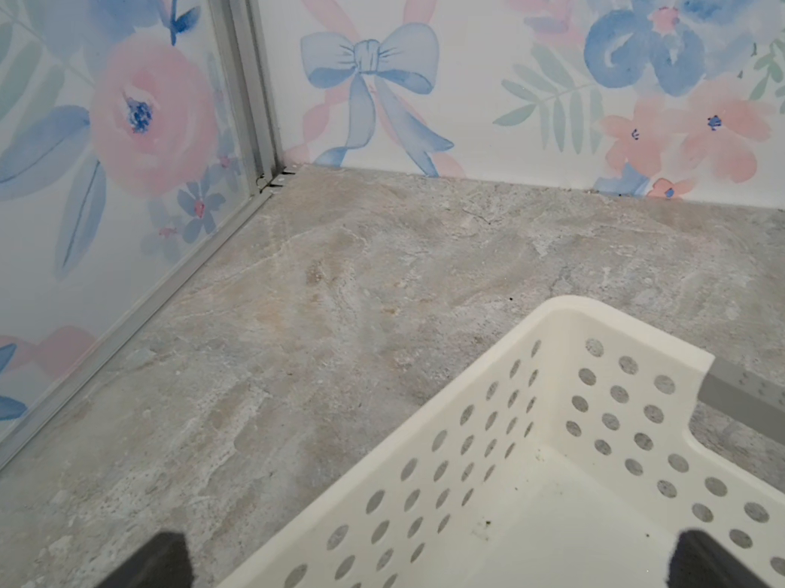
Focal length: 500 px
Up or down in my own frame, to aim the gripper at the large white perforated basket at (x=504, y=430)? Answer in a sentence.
In gripper coordinates, pointing straight at the large white perforated basket at (x=504, y=430) requires the gripper to move down.
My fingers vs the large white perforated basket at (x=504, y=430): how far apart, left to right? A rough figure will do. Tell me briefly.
For the large white perforated basket at (x=504, y=430): 32 millimetres right.
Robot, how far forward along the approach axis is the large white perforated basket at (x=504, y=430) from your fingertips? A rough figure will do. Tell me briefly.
106 millimetres or so.
